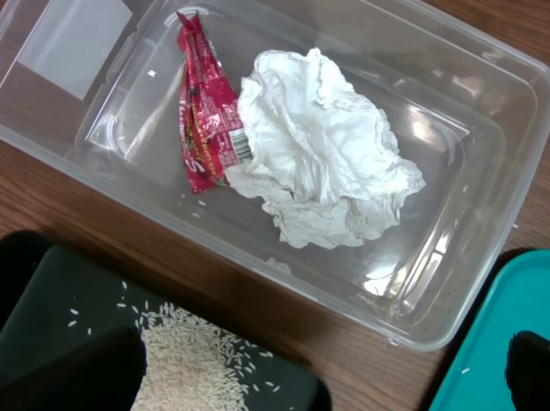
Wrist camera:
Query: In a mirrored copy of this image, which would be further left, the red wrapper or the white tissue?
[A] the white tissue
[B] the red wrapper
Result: A
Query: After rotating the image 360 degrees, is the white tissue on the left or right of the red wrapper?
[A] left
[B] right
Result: B
